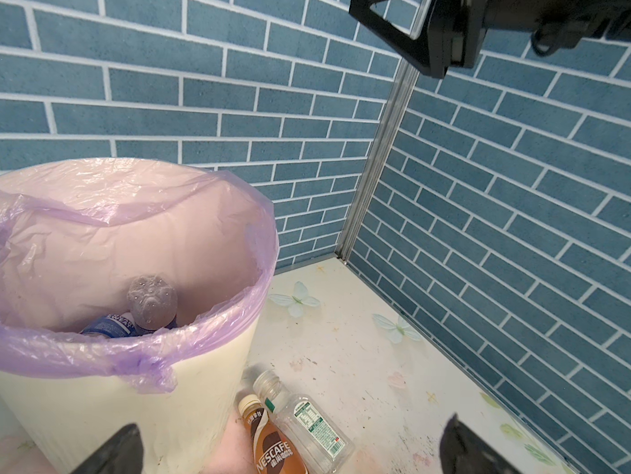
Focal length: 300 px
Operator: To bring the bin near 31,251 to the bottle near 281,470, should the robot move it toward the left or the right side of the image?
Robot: Right
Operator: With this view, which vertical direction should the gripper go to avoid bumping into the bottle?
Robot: Up
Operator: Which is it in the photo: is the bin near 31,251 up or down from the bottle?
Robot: Up
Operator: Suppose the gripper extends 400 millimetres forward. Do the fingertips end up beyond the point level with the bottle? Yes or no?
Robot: Yes
